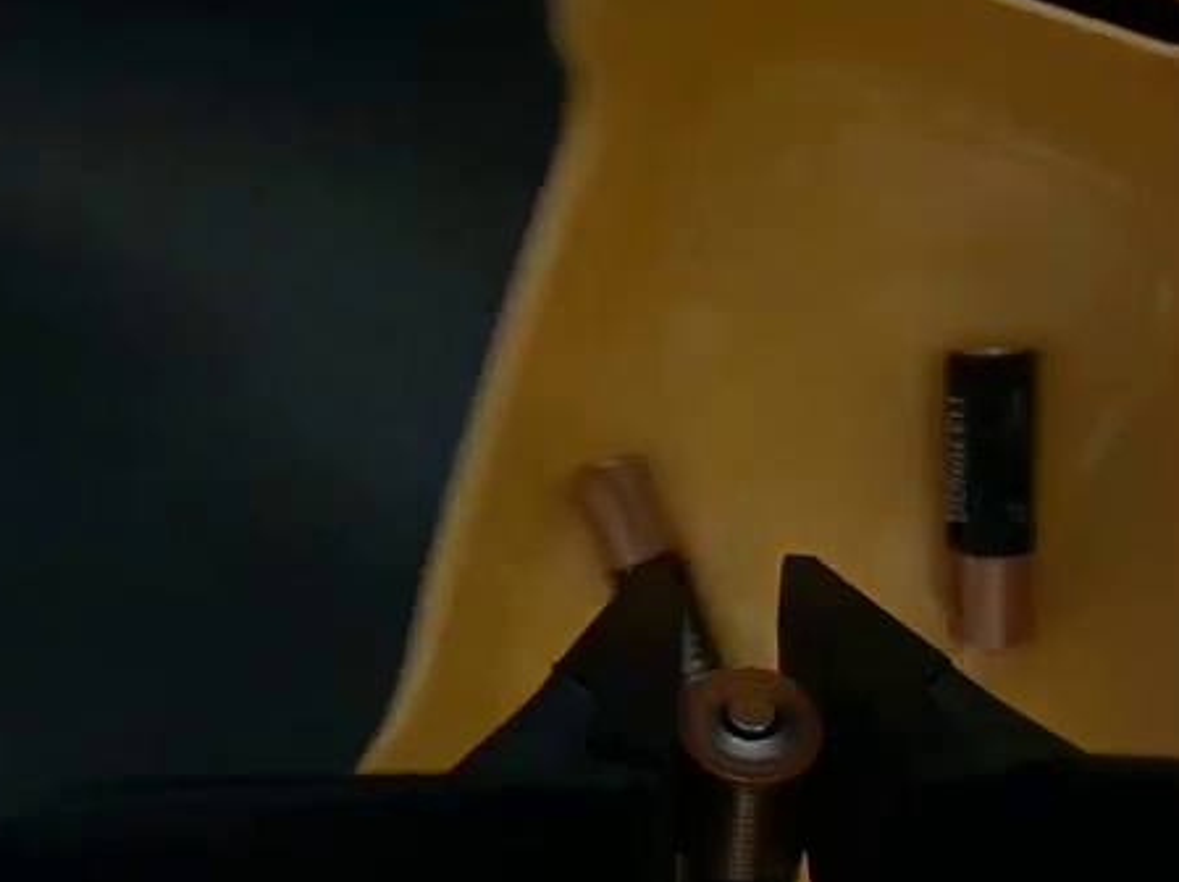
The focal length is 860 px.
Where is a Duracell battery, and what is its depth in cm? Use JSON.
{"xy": [986, 374], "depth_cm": 13.6}
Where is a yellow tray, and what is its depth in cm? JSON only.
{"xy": [886, 171], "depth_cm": 13.8}
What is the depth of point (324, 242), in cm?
15.9
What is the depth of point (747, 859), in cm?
7.9
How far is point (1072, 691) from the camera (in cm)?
14.2
